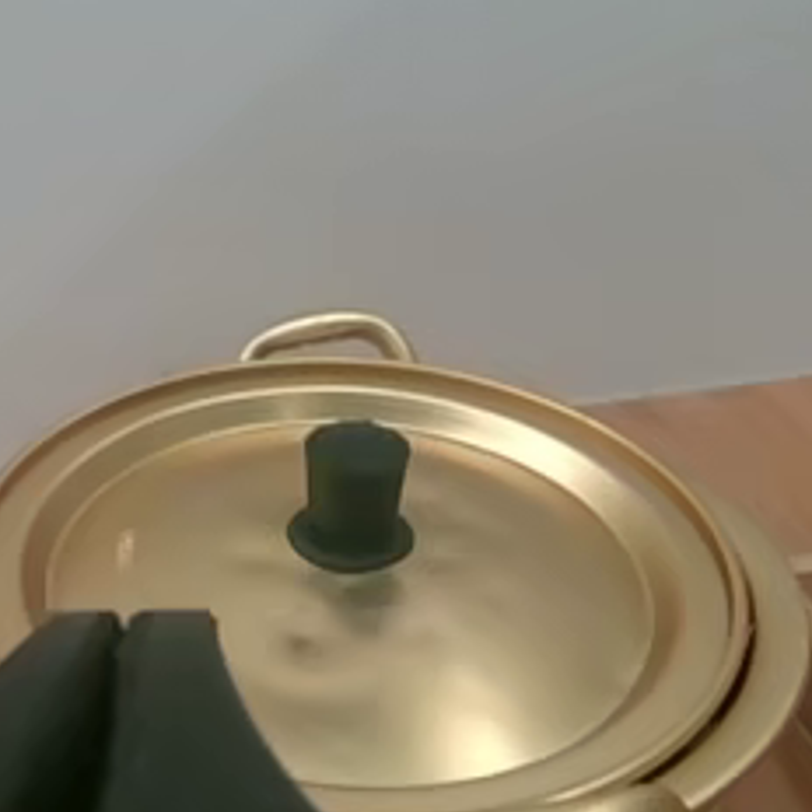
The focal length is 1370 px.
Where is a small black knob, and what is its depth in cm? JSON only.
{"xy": [348, 526], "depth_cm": 28.9}
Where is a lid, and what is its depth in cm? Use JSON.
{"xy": [481, 610], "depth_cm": 28.2}
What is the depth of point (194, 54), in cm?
44.6
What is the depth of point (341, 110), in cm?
46.0
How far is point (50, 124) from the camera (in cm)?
45.0
